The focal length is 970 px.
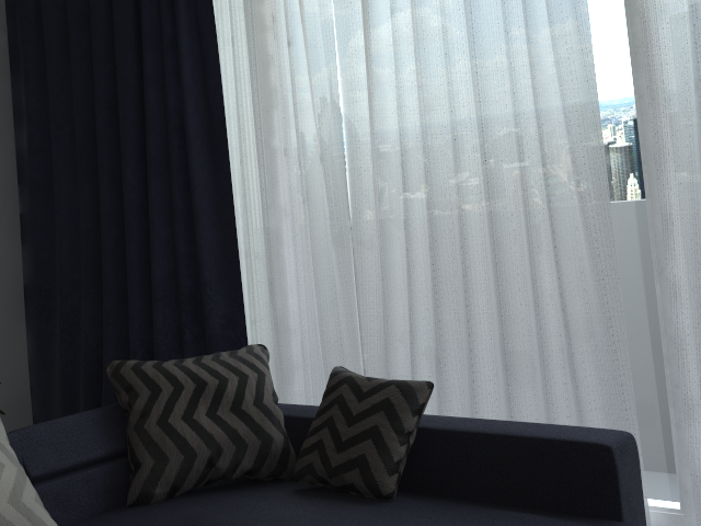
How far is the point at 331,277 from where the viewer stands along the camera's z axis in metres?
4.15

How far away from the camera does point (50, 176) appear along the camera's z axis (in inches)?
202

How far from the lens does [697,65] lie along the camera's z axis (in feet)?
9.98

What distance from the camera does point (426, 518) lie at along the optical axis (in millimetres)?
2805

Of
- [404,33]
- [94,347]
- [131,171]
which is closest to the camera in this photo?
[404,33]

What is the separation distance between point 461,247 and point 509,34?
818 mm

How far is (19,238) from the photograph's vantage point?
527cm

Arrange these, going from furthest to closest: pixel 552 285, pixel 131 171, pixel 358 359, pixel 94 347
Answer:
pixel 94 347 > pixel 131 171 > pixel 358 359 > pixel 552 285

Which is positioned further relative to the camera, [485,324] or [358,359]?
[358,359]

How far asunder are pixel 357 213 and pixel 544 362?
97 centimetres

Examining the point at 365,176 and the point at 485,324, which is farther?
the point at 365,176

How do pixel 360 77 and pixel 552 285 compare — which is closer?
pixel 552 285

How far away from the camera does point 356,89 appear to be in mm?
3952

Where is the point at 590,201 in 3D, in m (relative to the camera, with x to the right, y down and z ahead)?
(0.84, -0.22, 3.42)

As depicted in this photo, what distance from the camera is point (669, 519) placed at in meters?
3.45

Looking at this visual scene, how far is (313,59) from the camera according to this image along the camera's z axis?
13.3 feet

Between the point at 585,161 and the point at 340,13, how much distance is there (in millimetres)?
1231

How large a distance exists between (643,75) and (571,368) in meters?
1.05

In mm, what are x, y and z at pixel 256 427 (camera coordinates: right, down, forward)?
(-314, 544, 3308)

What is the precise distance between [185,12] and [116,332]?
5.32 feet

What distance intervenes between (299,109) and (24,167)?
1.93 metres

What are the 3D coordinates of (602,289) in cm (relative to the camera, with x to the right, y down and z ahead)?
(87, 9, 342)

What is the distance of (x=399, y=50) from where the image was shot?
12.5 ft
